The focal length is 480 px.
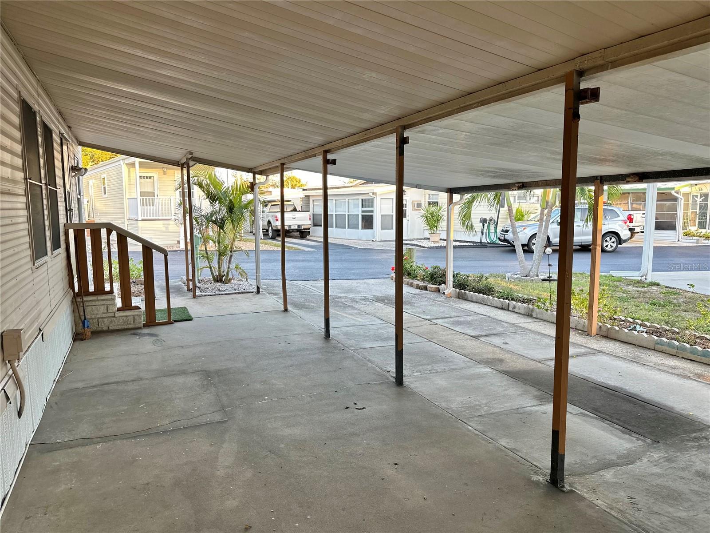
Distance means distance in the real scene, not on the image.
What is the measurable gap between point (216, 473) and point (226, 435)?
19.6 inches

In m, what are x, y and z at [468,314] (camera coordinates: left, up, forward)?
(-1.77, -0.75, 7.50)

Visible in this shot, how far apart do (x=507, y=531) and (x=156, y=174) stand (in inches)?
781

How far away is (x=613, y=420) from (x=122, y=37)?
4.28 m

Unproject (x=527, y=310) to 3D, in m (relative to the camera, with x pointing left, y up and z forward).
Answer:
(-2.70, -0.69, 7.52)

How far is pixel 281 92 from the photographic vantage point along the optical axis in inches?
145

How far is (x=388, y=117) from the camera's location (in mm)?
4090

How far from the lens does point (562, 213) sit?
2686 millimetres

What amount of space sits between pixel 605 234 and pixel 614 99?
14.7 metres

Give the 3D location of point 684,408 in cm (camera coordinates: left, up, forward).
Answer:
(-265, -114, 386)

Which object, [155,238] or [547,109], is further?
[155,238]

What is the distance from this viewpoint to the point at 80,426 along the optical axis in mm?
3482

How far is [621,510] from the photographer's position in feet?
8.29

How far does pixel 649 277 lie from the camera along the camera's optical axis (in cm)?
950

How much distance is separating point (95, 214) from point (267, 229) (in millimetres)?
8125

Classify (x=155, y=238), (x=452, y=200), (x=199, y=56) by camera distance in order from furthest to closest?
1. (x=155, y=238)
2. (x=452, y=200)
3. (x=199, y=56)

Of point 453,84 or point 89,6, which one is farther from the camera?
point 453,84

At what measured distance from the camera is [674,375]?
466cm

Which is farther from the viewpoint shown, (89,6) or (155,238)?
(155,238)

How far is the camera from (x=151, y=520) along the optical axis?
2.42 m

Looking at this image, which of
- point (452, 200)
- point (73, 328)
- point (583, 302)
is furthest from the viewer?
point (452, 200)

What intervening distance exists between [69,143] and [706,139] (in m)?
7.49

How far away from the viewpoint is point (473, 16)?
2.17 meters
